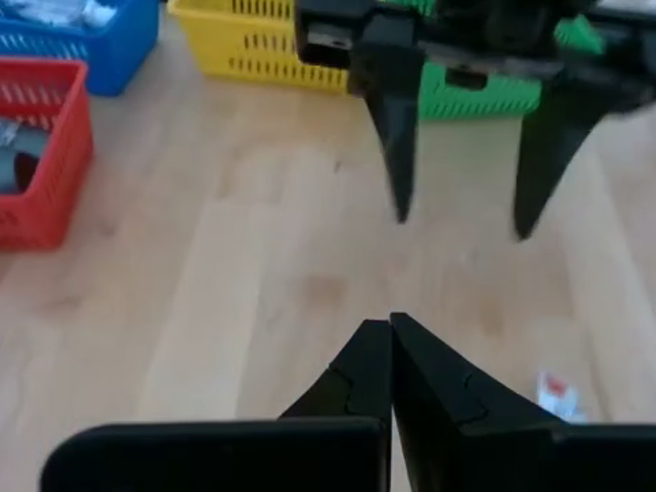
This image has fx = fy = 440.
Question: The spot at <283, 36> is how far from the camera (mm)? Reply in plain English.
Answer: The z-distance from the camera to the spot at <283, 36> is 323 mm.

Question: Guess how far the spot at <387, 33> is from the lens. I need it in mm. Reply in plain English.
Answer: The estimated depth of the spot at <387, 33> from the camera is 178 mm.

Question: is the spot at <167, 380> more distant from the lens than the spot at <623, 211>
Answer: no

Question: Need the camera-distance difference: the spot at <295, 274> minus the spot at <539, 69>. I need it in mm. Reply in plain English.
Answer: The range offset of the spot at <295, 274> beyond the spot at <539, 69> is 61 mm.

